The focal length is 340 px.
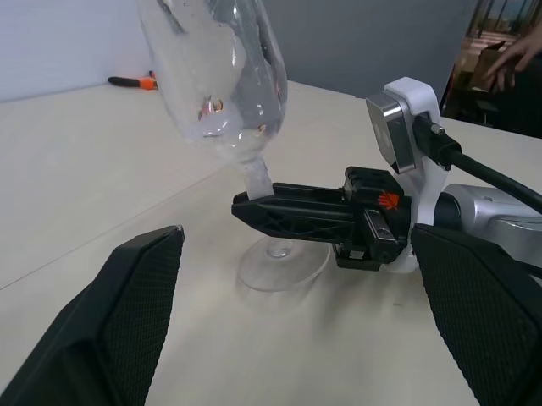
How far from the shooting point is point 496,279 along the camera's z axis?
67 mm

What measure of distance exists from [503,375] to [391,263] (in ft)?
0.454

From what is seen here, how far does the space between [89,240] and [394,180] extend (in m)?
0.234

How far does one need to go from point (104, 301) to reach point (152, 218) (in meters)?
0.244

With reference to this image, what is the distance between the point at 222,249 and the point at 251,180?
0.291ft

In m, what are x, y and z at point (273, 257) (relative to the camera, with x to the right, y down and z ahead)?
(0.002, 0.042, 0.264)

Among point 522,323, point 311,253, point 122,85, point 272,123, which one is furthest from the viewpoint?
point 122,85

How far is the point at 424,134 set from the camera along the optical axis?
0.512ft

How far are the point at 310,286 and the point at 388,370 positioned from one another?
74 mm

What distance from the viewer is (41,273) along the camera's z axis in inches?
9.17

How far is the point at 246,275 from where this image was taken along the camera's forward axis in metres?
0.246

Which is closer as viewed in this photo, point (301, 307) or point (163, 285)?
point (163, 285)

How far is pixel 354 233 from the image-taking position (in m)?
0.198

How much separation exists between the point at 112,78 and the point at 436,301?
699 millimetres

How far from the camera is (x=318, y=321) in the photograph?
0.218m

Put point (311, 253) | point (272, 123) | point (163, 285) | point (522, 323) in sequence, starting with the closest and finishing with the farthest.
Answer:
point (522, 323), point (163, 285), point (272, 123), point (311, 253)

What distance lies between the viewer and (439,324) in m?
0.088

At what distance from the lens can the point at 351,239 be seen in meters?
0.201

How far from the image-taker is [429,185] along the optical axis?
0.589 ft

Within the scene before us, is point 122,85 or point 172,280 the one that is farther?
point 122,85

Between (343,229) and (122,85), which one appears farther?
(122,85)

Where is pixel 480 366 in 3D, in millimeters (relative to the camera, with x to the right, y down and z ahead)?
(45, 35, 71)

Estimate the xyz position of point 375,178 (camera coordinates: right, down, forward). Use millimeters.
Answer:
(65, -16, 208)
